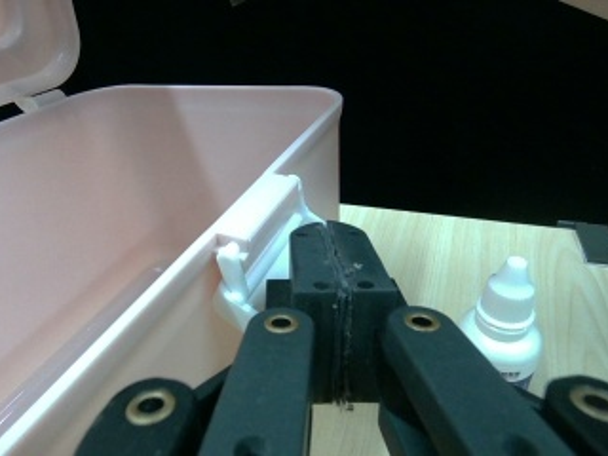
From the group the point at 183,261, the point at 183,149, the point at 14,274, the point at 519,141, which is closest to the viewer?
the point at 183,261

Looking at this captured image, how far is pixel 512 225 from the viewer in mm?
311

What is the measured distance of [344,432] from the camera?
187 millimetres

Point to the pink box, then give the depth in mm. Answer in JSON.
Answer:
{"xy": [63, 249], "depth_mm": 227}

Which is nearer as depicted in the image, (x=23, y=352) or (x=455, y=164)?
(x=23, y=352)

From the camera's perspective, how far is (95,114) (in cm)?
23.4

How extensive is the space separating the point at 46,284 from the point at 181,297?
0.175 metres

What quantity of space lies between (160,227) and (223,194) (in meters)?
0.064

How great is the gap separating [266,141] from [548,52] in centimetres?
50.6

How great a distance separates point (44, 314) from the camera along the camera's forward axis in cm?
21.9

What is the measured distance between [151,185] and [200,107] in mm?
73

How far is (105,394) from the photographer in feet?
0.206

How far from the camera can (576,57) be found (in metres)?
0.533

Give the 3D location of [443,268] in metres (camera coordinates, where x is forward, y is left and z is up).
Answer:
(0.277, -0.093, -0.027)

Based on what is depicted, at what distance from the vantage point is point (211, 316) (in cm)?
8.8

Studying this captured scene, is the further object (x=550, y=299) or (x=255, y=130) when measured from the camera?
(x=550, y=299)

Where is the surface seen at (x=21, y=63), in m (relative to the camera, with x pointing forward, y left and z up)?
(0.197, 0.139, 0.081)

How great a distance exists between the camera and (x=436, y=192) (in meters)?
0.706
